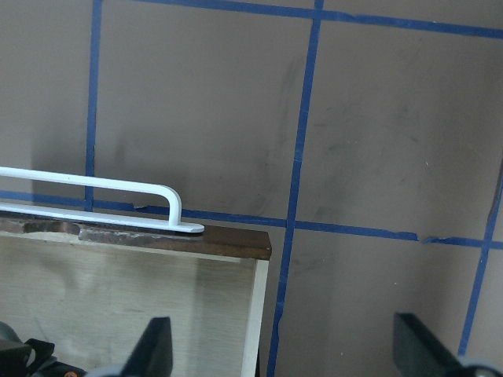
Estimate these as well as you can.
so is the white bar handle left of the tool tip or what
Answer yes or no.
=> Yes
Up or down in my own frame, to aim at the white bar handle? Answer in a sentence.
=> The gripper, to aim squarely at the white bar handle, must move in the image up.
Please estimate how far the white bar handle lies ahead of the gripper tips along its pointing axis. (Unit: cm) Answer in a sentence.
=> In the pointing direction, the distance still to close between the jaws and the white bar handle is 13.3 cm.
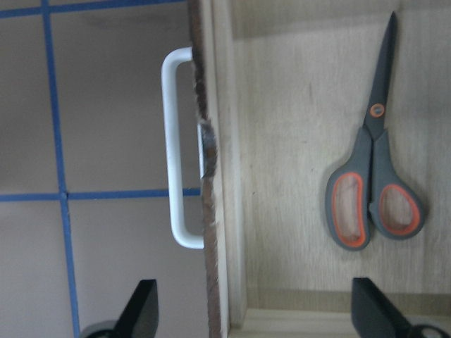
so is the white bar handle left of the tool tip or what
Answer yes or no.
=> Yes
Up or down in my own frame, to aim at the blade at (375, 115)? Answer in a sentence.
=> The gripper, to aim squarely at the blade at (375, 115), must move in the image up.
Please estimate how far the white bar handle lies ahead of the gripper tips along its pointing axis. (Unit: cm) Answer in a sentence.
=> In the pointing direction, the distance still to close between the jaws and the white bar handle is 11.4 cm.
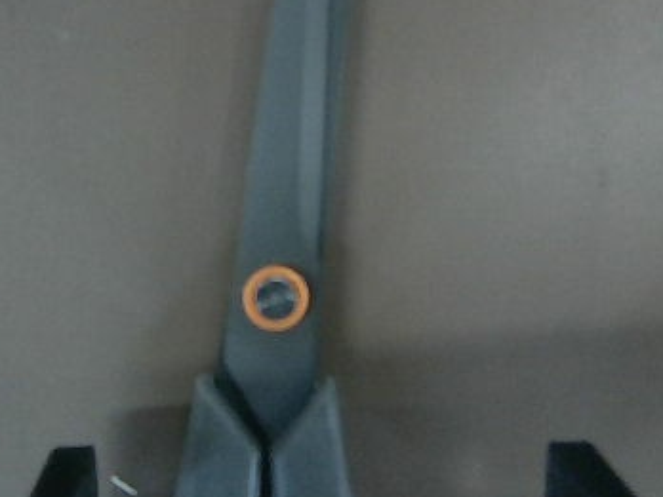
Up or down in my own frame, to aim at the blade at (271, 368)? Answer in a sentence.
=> The gripper, to aim squarely at the blade at (271, 368), must move in the image up.
